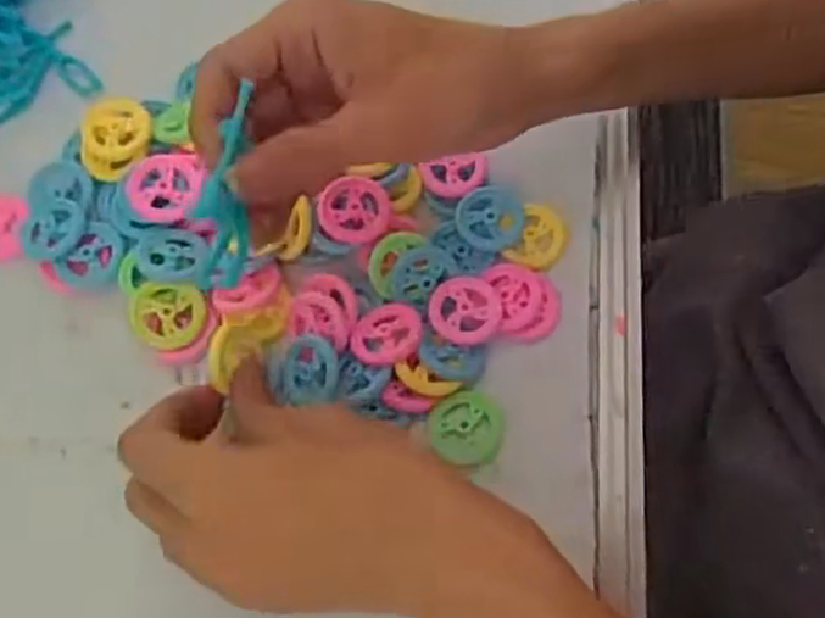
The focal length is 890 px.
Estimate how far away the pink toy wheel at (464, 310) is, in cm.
36.2
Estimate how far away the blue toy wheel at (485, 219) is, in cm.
38.1
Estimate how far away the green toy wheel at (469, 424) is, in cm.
35.1
